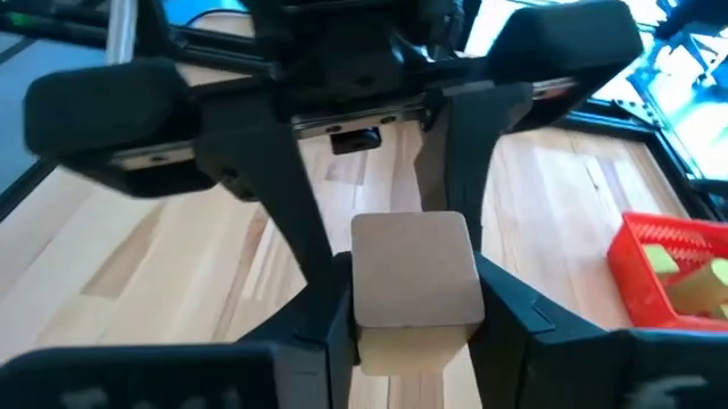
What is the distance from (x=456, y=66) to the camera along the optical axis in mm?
130

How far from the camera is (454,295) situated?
8.4 cm

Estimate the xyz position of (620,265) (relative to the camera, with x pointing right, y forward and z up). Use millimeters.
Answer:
(254, 367, -60)

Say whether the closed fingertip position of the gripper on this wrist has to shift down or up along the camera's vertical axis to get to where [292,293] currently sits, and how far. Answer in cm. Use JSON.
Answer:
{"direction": "down", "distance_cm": 5.8}

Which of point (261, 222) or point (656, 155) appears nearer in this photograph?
point (261, 222)

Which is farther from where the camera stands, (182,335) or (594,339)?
(182,335)

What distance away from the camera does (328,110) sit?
134 mm

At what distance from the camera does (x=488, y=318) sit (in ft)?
0.261

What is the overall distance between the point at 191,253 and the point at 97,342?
0.094 m

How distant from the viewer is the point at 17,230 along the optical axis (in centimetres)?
32.5

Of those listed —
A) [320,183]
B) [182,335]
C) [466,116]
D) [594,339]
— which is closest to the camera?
[594,339]

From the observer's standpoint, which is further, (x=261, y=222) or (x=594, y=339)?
(x=261, y=222)

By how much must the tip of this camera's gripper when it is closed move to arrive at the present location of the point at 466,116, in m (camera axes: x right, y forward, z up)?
(0.023, 0.018, 0.049)

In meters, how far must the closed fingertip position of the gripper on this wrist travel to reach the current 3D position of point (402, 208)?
0.292

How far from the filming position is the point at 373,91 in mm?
128

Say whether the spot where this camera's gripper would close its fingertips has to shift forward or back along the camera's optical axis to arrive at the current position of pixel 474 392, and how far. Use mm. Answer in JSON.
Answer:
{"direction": "forward", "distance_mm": 178}

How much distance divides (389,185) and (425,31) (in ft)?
0.988

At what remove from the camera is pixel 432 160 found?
14.3cm

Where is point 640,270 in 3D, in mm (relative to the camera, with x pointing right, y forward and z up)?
(254, 340, -61)

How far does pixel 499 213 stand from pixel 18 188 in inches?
19.22

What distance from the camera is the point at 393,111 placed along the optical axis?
0.137 m

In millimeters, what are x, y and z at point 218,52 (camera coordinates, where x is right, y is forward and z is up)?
(-214, 523, 219)

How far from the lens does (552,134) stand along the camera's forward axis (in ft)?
1.715

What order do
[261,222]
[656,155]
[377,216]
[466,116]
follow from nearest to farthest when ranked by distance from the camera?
1. [377,216]
2. [466,116]
3. [261,222]
4. [656,155]

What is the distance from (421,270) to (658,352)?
52mm

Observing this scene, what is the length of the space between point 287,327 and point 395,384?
252mm

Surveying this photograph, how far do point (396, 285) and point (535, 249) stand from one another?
34.4 centimetres
